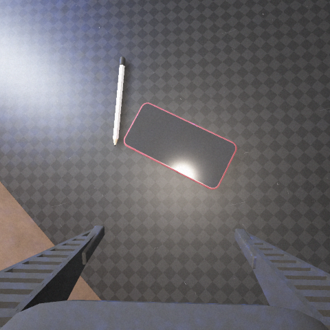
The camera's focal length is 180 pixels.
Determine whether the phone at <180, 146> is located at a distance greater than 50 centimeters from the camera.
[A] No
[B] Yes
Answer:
[A]
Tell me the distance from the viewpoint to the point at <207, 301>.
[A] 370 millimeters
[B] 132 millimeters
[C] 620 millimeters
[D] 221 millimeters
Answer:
[D]
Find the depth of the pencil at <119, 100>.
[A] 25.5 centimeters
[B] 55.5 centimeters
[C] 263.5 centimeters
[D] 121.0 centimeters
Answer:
[A]
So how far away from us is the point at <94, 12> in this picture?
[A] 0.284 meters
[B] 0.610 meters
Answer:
[A]
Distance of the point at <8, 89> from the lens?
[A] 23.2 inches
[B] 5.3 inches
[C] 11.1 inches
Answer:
[C]
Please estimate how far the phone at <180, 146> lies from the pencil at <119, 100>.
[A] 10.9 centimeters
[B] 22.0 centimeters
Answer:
[A]
